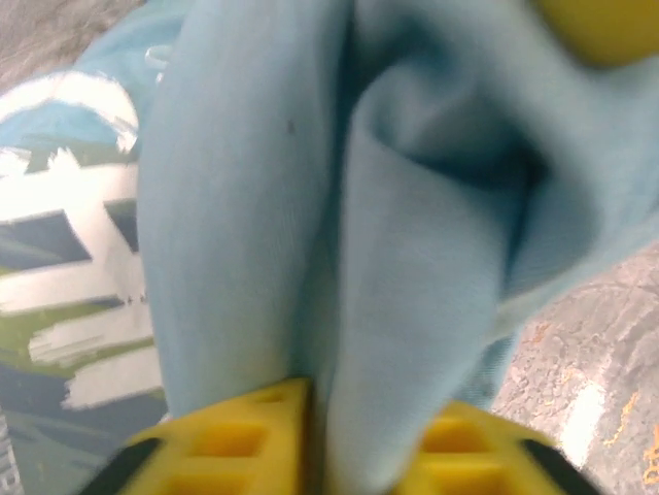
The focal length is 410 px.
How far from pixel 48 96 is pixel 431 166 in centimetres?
24.1

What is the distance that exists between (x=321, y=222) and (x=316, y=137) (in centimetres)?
1.5

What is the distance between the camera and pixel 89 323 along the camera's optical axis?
7.76 inches

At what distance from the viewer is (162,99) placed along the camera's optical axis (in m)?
0.087

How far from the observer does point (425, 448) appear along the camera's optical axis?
0.231ft

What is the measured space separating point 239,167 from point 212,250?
0.018 m

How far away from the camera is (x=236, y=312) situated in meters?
0.083

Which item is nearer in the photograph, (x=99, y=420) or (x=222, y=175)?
(x=222, y=175)

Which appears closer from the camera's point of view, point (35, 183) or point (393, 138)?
point (393, 138)

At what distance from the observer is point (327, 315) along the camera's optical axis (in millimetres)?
82

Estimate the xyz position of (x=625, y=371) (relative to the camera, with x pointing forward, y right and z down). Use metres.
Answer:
(0.184, 0.134, 0.057)

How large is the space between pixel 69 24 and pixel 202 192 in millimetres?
304

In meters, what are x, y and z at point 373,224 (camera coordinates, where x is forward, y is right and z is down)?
(0.061, 0.006, -0.004)

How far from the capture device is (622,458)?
0.561 ft

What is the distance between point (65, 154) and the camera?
200 millimetres

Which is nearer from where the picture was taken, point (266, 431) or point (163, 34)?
point (266, 431)

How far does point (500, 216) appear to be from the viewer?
61mm
